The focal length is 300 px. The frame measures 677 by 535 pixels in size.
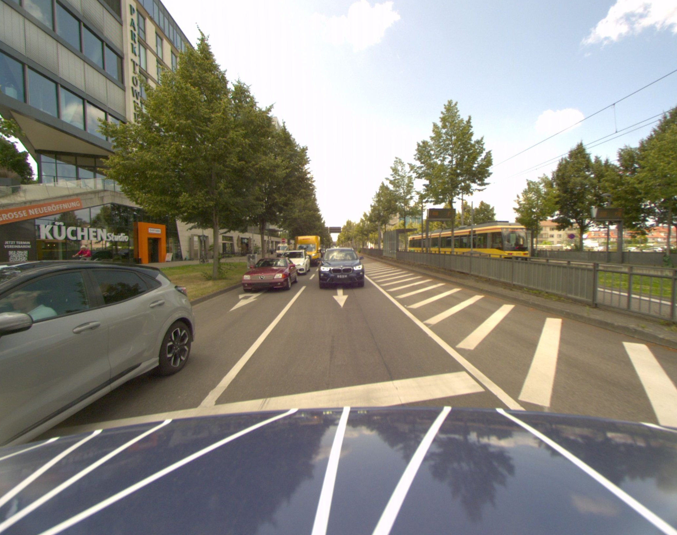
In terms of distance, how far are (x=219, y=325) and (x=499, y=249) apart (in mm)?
21184

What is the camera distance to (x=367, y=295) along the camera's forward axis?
10.8 meters

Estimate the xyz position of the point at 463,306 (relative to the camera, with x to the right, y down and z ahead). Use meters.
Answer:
(3.42, 1.07, 8.07)

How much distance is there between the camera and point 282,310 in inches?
337

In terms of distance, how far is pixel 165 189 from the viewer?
12.6m

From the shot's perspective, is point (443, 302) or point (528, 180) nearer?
point (443, 302)

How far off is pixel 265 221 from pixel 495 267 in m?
18.6

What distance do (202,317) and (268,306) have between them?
1.83 m

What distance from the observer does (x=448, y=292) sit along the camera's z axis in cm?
1069

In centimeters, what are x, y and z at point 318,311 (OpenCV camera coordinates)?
(-54, 120, 824)

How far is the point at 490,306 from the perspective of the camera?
809cm

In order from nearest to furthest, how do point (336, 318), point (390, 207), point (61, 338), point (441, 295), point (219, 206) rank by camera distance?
point (61, 338)
point (336, 318)
point (441, 295)
point (219, 206)
point (390, 207)

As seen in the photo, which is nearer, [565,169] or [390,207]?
[390,207]

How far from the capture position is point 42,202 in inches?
789

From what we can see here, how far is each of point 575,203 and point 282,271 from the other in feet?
129

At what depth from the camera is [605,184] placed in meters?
29.8

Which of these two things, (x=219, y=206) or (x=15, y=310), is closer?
(x=15, y=310)

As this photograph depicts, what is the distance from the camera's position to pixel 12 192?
20.8 meters

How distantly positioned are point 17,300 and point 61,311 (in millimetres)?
397

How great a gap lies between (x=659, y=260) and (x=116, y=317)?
23.8 m

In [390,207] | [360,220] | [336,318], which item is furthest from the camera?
[360,220]

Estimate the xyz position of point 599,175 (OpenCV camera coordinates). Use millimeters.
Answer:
(28814, -10138, 31645)

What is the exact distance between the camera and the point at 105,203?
81.8ft
